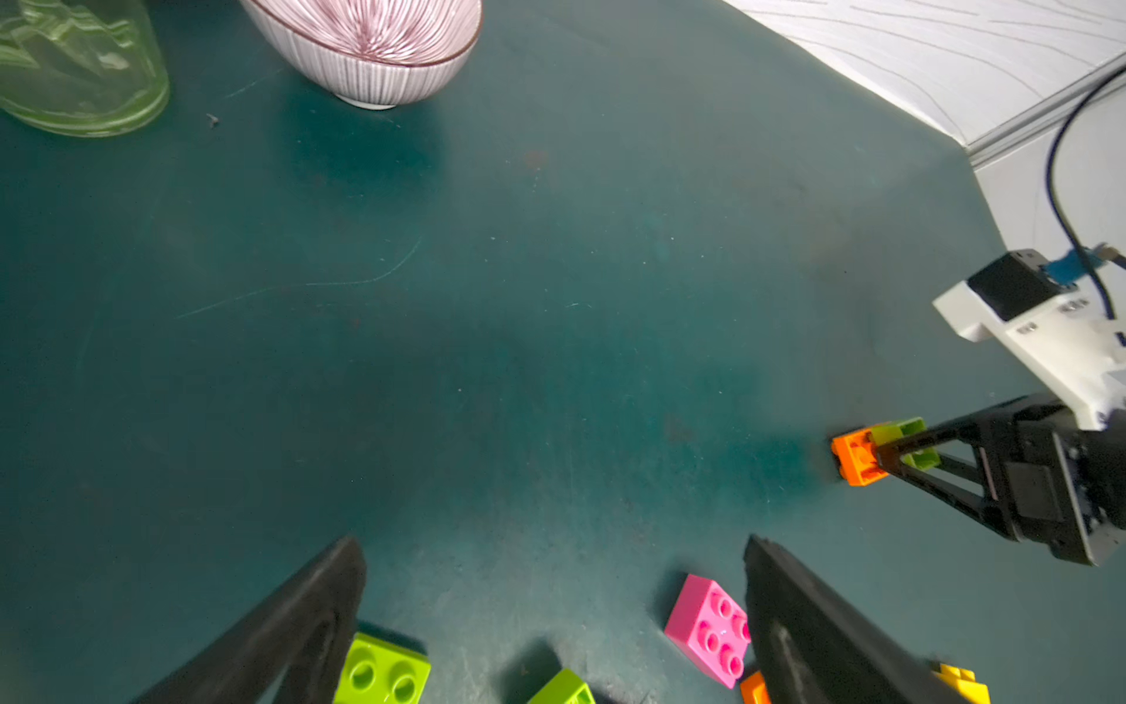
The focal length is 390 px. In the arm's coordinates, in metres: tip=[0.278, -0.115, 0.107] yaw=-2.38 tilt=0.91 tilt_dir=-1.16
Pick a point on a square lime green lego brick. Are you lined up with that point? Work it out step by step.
Square lime green lego brick: at (385, 673)
Spot straight below the gripper: (472, 536)
Offset right in the image ≈ -0.031 m
Offset up in the image ≈ -0.042 m
Image right, in the arm's axes = (cos(yaw), sin(yaw)) = (cos(-2.38), sin(-2.38)) = (-0.724, -0.690)
Image up, in the arm's axes = (-sin(yaw), cos(yaw)) = (0.690, -0.724)
Move = offset right * image right + offset up * image up = -0.031 * (-0.724, -0.690) + (-0.042) * (0.690, -0.724) = (-0.007, 0.052) m
Target = tip + move = (0.278, -0.115) + (-0.007, 0.052) = (0.271, -0.063) m
Length of the move = sqrt((-0.007)^2 + 0.052^2) = 0.052 m
Lined up (within 0.02 m)? 0.052 >= 0.02, so no
